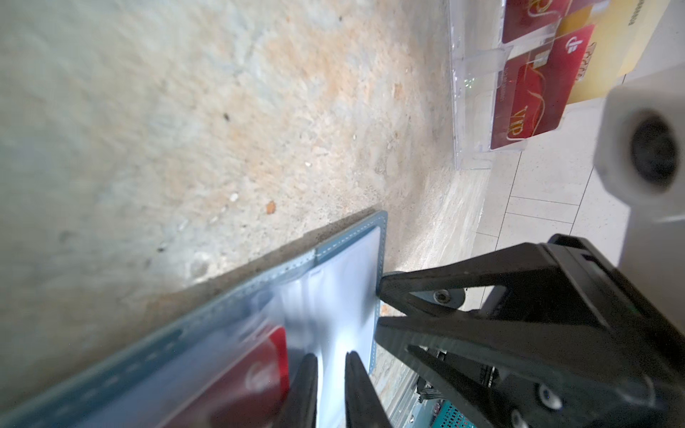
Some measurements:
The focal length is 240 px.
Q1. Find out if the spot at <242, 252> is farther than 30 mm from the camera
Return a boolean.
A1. True

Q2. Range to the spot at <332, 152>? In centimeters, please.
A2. 8.7

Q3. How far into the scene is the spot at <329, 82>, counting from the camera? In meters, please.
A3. 0.078

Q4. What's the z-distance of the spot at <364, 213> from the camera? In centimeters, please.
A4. 11.6

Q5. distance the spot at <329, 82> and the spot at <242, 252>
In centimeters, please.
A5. 5.7

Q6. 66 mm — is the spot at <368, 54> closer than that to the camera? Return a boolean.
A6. False

